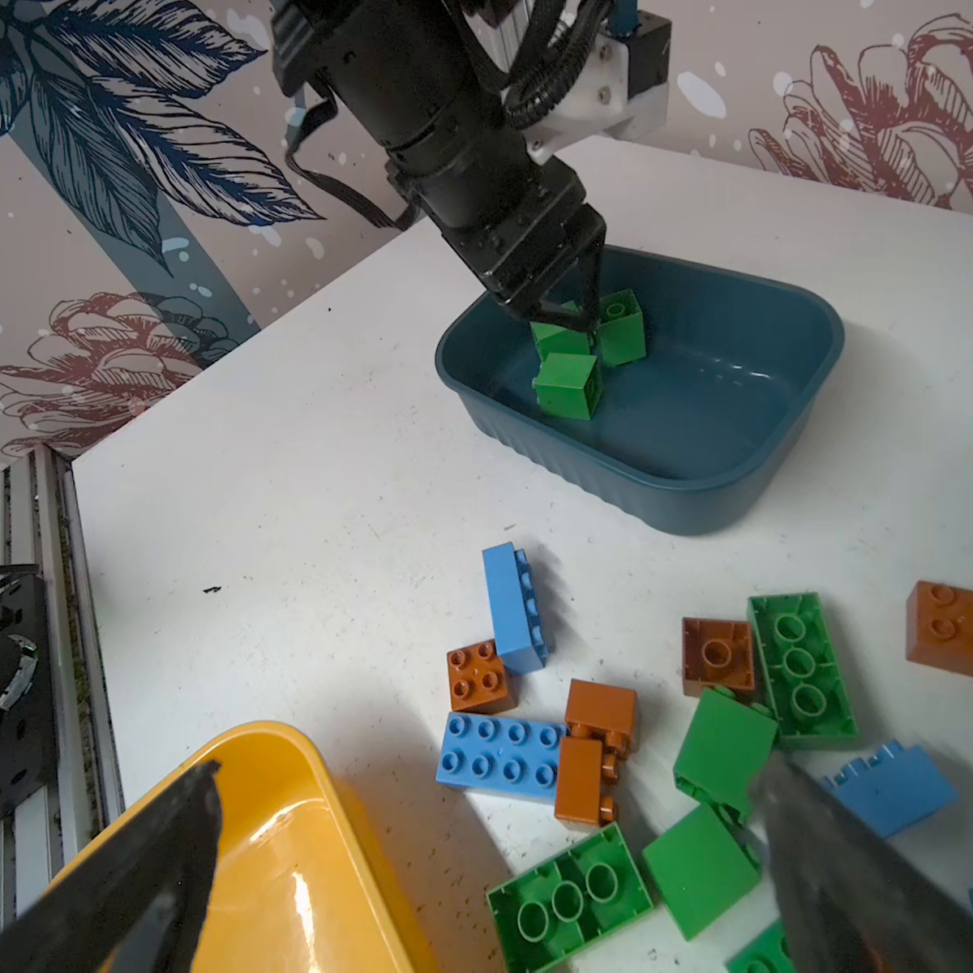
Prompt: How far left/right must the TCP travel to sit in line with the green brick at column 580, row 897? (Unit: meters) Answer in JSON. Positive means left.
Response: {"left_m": -0.038}

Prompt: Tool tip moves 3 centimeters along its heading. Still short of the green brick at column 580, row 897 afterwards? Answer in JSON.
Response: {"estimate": true}

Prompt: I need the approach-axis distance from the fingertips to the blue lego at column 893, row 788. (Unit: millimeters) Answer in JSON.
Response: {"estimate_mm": 74}

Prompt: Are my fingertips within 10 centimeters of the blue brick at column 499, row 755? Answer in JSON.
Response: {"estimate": false}

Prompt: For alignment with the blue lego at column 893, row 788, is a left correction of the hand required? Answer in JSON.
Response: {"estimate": false}

